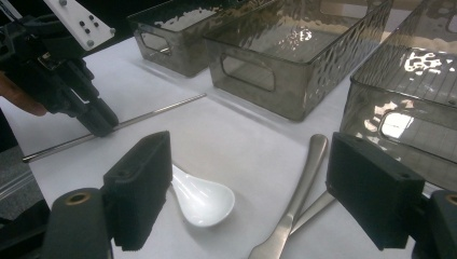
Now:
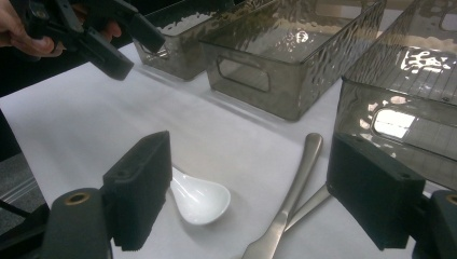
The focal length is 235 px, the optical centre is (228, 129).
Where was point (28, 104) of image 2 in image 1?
hidden
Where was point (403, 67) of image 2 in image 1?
[407, 68]
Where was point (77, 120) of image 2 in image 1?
hidden
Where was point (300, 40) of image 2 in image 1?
[303, 38]
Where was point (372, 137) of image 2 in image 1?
[379, 140]
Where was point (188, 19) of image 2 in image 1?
[190, 14]
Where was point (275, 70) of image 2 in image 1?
[281, 70]
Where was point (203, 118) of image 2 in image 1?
[205, 116]
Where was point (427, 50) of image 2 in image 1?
[433, 51]
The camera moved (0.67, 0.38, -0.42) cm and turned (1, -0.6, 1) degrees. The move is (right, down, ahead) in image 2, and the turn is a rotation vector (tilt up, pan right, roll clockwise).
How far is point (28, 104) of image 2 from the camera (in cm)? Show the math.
Same point in image 1: hidden, so can't triangulate
Depth ≈ 41.0 cm
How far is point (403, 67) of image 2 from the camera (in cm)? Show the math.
Same point in image 1: (407, 68)
Lens distortion: small
Corrected for the turn = (407, 68) rotated by (-1, 0.6, -1) degrees = (409, 69)
Parallax in x = 409 - 403 = 6 px, too small to triangulate
Depth ≈ 32.8 cm
